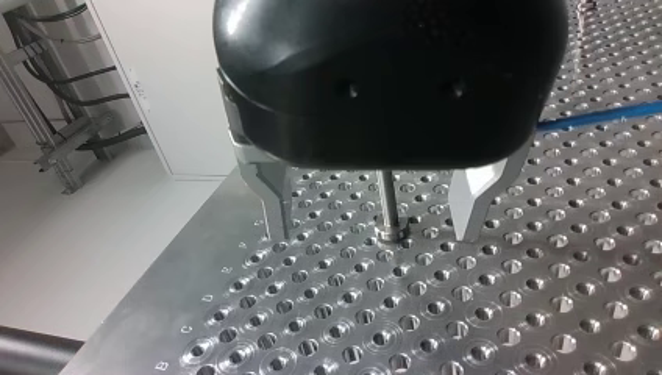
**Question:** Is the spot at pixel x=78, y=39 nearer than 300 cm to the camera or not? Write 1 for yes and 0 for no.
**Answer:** 1

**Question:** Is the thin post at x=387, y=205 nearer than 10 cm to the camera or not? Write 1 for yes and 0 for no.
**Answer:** 0

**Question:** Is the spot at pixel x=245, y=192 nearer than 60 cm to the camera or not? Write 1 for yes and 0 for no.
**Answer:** 1

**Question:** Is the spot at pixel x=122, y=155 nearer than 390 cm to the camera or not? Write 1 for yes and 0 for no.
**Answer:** 1

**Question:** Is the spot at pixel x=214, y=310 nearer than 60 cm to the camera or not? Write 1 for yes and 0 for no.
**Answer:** 1

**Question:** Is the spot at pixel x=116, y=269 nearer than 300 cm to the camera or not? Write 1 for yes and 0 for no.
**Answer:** 1

